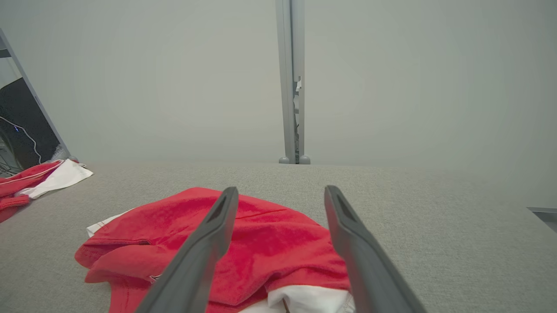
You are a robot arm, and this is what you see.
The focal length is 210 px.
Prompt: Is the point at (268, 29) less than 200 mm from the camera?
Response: No

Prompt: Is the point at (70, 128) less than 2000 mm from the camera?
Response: Yes

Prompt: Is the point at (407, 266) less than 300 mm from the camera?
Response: Yes

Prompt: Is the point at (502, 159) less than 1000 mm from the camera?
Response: Yes

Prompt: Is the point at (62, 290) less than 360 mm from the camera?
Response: Yes

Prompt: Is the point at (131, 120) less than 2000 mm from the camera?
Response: Yes

